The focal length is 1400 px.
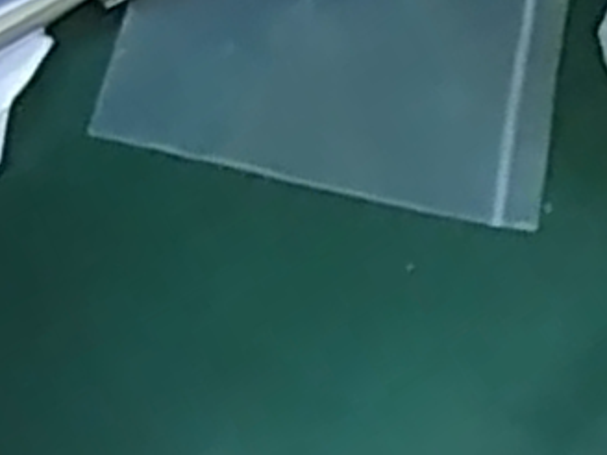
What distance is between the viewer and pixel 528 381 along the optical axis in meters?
0.362

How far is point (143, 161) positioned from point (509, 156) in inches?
3.91

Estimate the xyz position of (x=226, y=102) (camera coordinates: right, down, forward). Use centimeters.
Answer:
(-2.1, -3.5, 38.6)

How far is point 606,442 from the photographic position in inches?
14.00

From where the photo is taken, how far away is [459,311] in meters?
0.367

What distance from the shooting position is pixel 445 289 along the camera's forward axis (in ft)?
1.210

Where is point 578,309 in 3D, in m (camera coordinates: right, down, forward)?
(0.073, 0.022, 0.369)

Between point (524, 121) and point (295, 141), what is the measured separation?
64 millimetres

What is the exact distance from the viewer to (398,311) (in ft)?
1.199

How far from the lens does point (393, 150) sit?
38.3 centimetres

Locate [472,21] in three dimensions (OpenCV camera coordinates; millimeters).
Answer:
(48, -59, 399)

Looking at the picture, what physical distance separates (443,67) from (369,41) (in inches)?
0.88

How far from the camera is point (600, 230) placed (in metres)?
0.377

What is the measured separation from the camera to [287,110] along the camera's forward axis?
15.25 inches

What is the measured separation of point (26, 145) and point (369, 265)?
9.6cm

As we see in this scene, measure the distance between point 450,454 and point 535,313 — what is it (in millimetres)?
45

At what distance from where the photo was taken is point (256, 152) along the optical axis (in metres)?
0.381

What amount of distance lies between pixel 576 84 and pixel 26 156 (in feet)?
0.505
